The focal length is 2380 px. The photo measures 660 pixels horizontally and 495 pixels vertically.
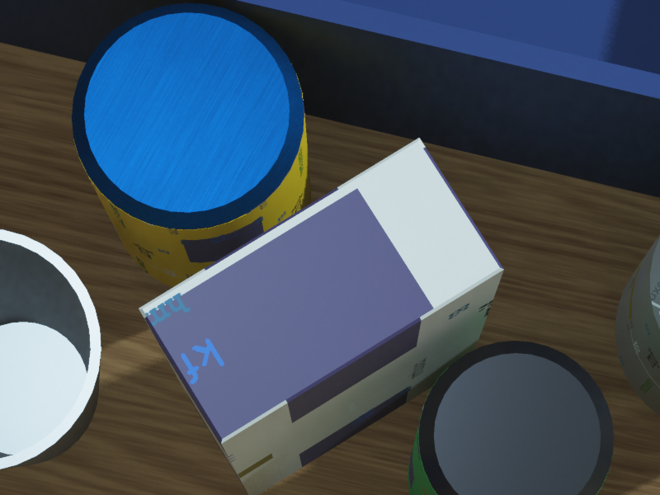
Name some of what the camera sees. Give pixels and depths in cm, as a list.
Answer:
- box (329,317): 60.2 cm

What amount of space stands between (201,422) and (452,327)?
14.6 centimetres

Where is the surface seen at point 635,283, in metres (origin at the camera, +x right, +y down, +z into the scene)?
(0.093, 0.011, 0.727)

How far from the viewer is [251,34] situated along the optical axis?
2.213 ft

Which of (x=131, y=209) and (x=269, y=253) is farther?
(x=131, y=209)

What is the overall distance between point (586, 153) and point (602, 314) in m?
0.060

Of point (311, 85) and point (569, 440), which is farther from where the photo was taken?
point (311, 85)

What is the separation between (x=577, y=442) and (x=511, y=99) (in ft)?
0.397

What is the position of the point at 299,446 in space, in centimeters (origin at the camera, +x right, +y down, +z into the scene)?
(-0.9, 6.0, 71.1)

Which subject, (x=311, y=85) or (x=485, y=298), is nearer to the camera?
(x=485, y=298)

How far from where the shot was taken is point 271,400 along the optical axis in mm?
598

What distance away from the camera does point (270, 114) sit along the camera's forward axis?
67.0 cm

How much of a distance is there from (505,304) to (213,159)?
0.153 meters

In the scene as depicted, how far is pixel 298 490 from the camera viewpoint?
77.3 cm

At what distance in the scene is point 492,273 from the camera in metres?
0.603

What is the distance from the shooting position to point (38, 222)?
2.591ft

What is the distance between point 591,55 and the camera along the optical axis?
31.31 inches

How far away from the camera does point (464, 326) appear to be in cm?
67.1
